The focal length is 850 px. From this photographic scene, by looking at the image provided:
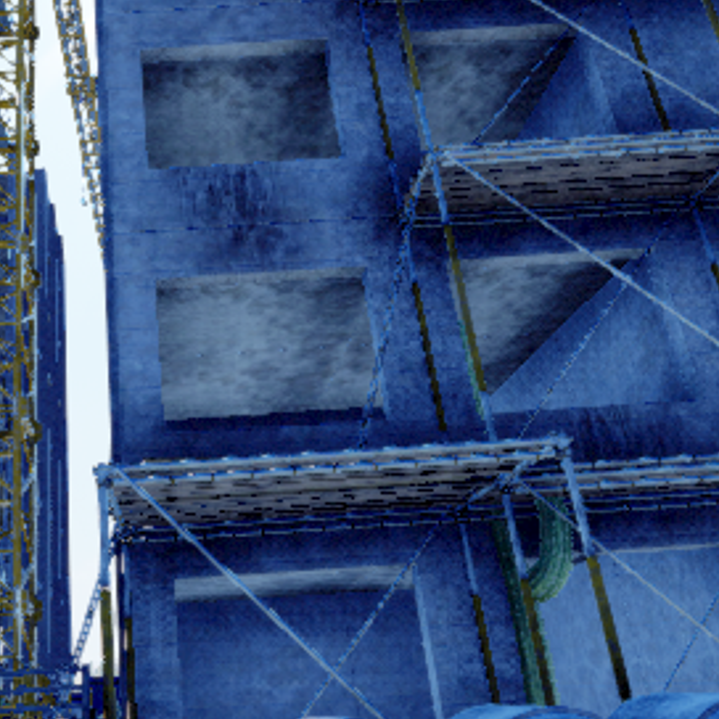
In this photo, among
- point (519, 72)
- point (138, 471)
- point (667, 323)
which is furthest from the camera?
point (519, 72)

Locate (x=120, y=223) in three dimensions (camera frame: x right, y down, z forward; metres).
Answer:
(-3.40, -1.93, 11.46)

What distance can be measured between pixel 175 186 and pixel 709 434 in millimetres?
7670

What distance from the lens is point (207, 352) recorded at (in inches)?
602

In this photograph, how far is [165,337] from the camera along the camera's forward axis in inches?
564

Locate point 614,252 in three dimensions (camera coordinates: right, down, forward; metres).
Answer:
(3.34, -1.50, 12.80)

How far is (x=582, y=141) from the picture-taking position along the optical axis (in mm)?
11158

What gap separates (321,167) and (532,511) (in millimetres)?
5460

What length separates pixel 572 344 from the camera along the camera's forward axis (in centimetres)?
1629

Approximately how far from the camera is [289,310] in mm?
14093

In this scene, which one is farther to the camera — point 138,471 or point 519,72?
point 519,72

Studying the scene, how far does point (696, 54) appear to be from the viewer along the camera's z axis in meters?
14.3

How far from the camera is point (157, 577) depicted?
986 cm

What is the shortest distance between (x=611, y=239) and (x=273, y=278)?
4.71 m

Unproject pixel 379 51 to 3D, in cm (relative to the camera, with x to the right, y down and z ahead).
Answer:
(20, -476, 1336)

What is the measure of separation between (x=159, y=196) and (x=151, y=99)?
3.63 metres

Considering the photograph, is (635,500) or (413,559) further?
(635,500)

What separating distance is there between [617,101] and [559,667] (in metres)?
10.6

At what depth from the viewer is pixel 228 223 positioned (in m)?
11.8

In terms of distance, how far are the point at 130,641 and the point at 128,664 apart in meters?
0.25

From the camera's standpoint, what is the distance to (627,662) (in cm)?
1532

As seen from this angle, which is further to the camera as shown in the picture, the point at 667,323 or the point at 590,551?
the point at 667,323

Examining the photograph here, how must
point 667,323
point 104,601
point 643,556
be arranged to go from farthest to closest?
point 643,556 → point 667,323 → point 104,601
